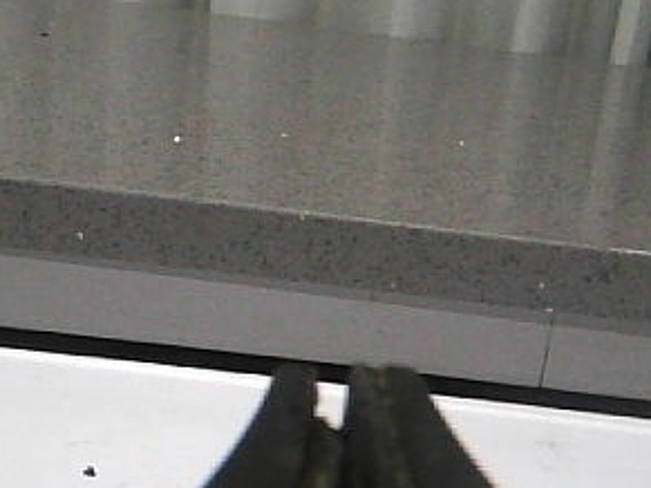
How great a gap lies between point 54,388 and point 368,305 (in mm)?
167

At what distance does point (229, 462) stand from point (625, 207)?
1.895 feet

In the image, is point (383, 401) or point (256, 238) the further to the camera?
point (256, 238)

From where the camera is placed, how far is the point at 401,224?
1.874 feet

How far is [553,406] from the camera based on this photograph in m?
0.622

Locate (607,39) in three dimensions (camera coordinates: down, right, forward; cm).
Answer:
(-22.2, 30.6, 117.4)

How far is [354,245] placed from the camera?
1.892 ft

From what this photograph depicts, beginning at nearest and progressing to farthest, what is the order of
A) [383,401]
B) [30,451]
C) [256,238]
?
[383,401], [30,451], [256,238]

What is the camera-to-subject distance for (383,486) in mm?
92

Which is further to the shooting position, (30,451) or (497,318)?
(497,318)

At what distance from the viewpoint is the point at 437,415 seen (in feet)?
0.352

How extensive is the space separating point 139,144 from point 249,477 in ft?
1.904

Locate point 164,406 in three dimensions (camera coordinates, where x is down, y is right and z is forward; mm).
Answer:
(82, -81, 562)

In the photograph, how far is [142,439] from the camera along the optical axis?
0.530 metres

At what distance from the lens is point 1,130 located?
0.651 m

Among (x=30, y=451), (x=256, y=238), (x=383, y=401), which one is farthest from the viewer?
(x=256, y=238)

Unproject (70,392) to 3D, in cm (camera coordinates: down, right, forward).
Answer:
(7.5, -12.9, 56.7)

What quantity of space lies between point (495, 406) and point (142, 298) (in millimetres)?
201

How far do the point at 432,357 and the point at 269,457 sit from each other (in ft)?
1.695

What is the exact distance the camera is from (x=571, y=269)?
57.5 centimetres

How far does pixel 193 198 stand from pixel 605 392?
0.825 feet

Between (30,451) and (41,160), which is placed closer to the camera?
(30,451)

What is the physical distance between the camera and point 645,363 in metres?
0.601
